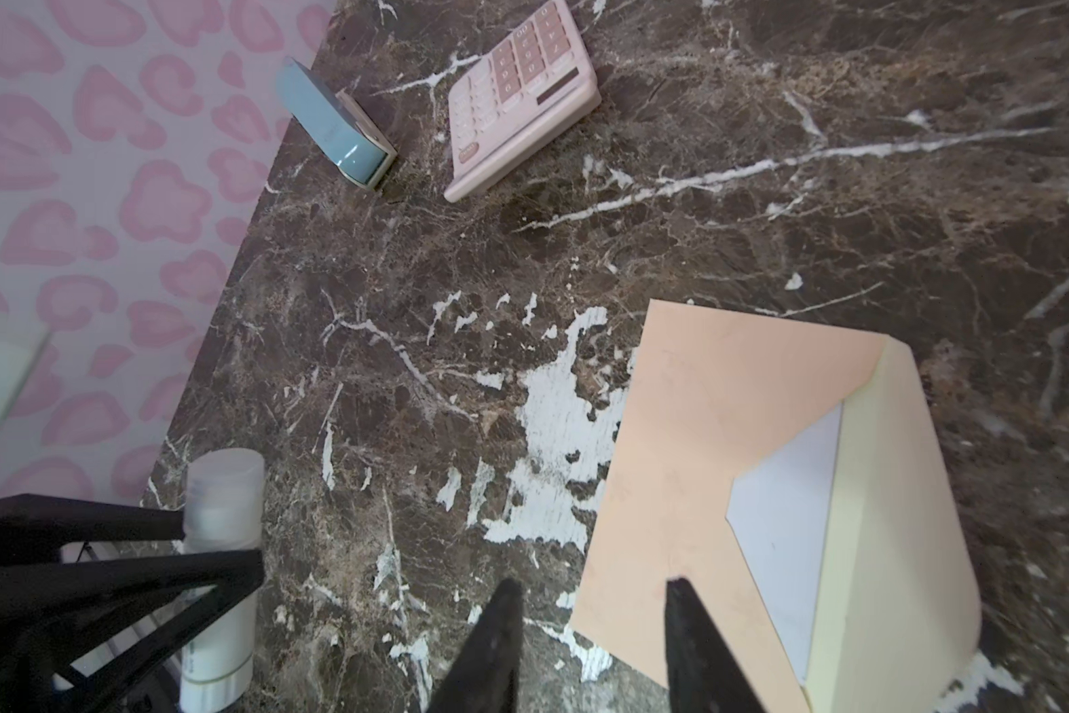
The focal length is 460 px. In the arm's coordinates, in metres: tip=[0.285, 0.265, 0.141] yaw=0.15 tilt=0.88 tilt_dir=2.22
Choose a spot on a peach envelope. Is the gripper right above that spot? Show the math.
Peach envelope: pixel (845, 615)
Where the gripper would land: (731, 501)
Gap right in the picture: about 0.040 m
Gap up in the picture: about -0.036 m
Picture right, in the arm's axes = (cos(yaw), sin(yaw)) = (cos(0.15), sin(0.15)) = (0.989, 0.149)
Picture up, in the arm's axes = (-sin(yaw), cos(yaw)) = (-0.149, 0.989)
Move = gap right * picture right + gap up * picture up = 0.040 * (0.989, 0.149) + (-0.036) * (-0.149, 0.989) = (0.045, -0.030) m
Goal = tip + move = (0.285, 0.265) + (0.045, -0.030) = (0.330, 0.235) m
Length of the move = sqrt(0.045^2 + (-0.030)^2) = 0.054 m
Lined up (within 0.02 m)? 0.054 >= 0.02, so no
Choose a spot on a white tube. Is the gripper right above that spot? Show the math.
White tube: pixel (224, 477)
Where the gripper would land: (731, 501)
Gap right in the picture: about -0.171 m
Gap up in the picture: about 0.013 m
Picture right, in the arm's axes = (cos(yaw), sin(yaw)) = (cos(0.15), sin(0.15)) = (0.989, 0.149)
Picture up, in the arm's axes = (-sin(yaw), cos(yaw)) = (-0.149, 0.989)
Move = gap right * picture right + gap up * picture up = -0.171 * (0.989, 0.149) + 0.013 * (-0.149, 0.989) = (-0.171, -0.013) m
Goal = tip + move = (0.285, 0.265) + (-0.171, -0.013) = (0.114, 0.252) m
Length of the move = sqrt((-0.171)^2 + (-0.013)^2) = 0.171 m
Lined up (within 0.02 m)? 0.171 >= 0.02, so no
